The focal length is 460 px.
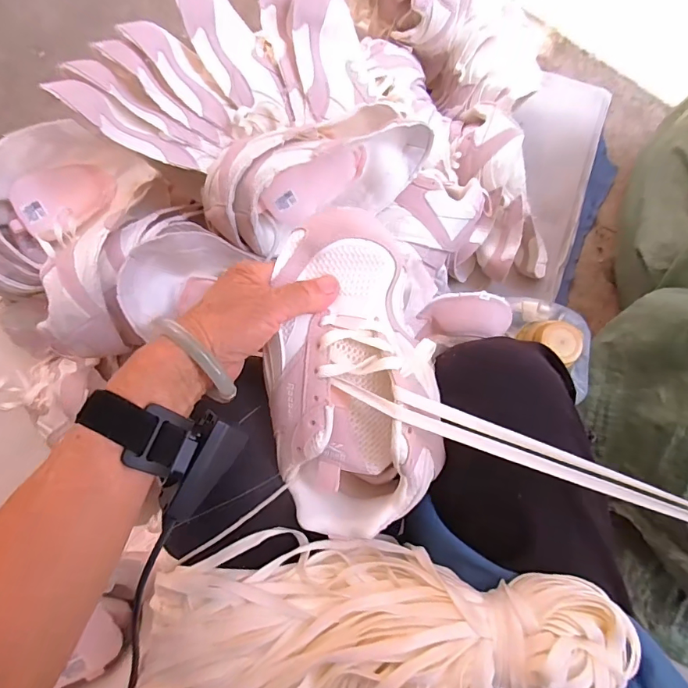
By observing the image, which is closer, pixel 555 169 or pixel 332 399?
pixel 332 399

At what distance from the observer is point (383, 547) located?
34.9 cm

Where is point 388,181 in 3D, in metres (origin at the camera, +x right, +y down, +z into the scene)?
(0.053, -0.191, 0.553)

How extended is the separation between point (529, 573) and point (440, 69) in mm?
809

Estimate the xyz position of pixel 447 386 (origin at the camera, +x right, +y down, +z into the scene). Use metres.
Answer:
(0.077, 0.033, 0.342)

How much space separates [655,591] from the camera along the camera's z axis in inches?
27.00

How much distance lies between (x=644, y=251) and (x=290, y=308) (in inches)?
20.65

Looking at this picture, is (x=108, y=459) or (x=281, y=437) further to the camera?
(x=281, y=437)

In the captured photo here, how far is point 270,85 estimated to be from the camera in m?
0.531

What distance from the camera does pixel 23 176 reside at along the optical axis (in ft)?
1.936

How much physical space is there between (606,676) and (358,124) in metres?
0.528

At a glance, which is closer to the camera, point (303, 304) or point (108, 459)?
point (108, 459)

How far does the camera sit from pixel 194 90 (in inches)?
19.75

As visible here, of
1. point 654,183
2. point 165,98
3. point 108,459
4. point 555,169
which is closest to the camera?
point 108,459

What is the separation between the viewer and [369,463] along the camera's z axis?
32.0cm

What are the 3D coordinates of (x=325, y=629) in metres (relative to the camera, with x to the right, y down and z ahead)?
(-0.012, 0.188, 0.294)

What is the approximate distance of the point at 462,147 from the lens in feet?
2.273

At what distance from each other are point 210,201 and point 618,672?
1.713 feet

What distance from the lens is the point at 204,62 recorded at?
502mm

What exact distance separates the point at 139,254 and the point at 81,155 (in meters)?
0.220

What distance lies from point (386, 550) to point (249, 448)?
0.132 meters

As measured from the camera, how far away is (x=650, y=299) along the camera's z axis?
53.5 cm

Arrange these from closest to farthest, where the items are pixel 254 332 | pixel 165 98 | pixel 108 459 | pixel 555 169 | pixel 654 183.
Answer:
pixel 108 459, pixel 254 332, pixel 165 98, pixel 654 183, pixel 555 169
